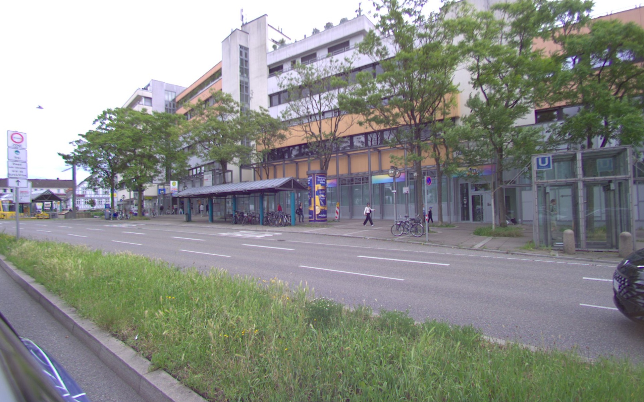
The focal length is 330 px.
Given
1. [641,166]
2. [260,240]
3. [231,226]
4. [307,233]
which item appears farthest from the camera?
[231,226]

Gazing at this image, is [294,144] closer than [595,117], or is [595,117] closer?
[595,117]

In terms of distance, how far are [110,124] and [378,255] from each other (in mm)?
41722

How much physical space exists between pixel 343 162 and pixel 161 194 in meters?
36.0

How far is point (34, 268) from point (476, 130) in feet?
64.0

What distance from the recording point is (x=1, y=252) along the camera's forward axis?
31.2 ft

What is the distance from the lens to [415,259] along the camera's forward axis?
10.8 m

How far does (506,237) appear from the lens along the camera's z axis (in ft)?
54.4

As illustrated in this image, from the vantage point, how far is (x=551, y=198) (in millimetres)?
12805

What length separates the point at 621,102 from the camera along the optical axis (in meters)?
12.7

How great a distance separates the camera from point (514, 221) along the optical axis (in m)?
24.5

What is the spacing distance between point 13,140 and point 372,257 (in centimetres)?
1337

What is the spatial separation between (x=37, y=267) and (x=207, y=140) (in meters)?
28.2

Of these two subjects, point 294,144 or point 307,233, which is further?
point 294,144

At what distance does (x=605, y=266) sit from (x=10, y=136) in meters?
19.6

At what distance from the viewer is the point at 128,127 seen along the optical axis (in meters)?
36.0

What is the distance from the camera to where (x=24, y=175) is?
12.2 metres

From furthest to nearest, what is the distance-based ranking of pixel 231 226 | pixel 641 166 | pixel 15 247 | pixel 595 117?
pixel 231 226, pixel 595 117, pixel 641 166, pixel 15 247

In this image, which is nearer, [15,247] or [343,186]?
[15,247]

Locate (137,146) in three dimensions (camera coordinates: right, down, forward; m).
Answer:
(-20.23, -5.79, 37.62)

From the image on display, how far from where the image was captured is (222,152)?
30467 millimetres

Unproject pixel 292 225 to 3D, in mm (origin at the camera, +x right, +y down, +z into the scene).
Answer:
(-1848, 1937, 25672)

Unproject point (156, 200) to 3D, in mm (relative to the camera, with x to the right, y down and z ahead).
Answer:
(-29329, 111, 61088)
